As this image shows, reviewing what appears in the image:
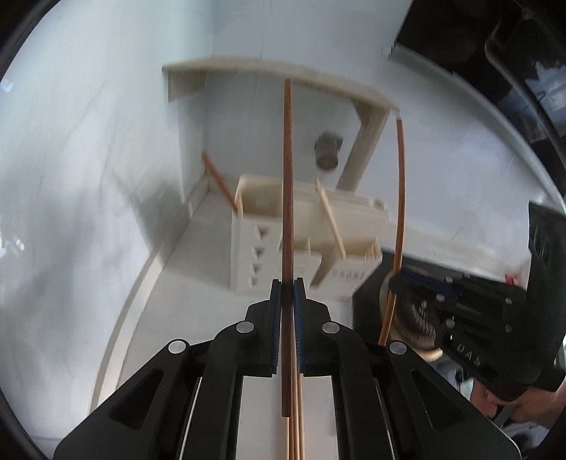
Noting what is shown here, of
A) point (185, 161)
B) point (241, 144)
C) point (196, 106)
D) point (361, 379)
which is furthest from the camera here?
point (241, 144)

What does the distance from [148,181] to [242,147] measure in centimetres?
21.4

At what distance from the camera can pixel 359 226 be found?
0.955 feet

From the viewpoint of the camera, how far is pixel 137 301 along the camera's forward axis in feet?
0.845

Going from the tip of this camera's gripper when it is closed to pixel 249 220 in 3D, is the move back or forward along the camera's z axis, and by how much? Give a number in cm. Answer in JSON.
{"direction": "forward", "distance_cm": 8.9}

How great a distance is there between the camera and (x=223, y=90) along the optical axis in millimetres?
319

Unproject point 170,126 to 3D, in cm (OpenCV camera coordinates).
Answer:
(-17.1, -16.1, 25.9)

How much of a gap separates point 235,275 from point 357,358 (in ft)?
0.834

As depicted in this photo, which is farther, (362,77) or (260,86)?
(260,86)

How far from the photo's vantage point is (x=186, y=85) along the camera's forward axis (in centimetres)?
24.4

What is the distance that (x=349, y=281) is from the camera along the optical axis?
31.8 cm

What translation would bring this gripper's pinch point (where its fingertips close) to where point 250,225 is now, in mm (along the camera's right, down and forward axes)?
(-37, -45, 94)

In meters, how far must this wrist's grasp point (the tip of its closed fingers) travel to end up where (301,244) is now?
0.177

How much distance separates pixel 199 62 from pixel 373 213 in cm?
30.6

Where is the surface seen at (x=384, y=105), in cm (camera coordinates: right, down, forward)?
(10.7, -14.2, 18.9)

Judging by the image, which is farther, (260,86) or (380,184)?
(380,184)

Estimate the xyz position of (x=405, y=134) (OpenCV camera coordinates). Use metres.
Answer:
(0.225, -0.190, 0.333)

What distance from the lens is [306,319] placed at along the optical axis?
8.5 cm

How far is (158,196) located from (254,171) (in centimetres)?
21.8

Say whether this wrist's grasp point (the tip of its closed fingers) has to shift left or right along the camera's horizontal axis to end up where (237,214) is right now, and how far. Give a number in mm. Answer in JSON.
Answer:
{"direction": "left", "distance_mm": 49}

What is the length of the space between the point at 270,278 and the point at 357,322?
169 mm

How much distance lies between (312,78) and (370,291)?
357 millimetres

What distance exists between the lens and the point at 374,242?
315 millimetres

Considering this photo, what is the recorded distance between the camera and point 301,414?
8.77 inches

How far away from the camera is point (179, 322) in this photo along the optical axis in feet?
0.916

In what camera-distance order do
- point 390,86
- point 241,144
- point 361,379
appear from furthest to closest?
point 241,144 > point 390,86 > point 361,379

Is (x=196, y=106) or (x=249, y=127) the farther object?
(x=249, y=127)
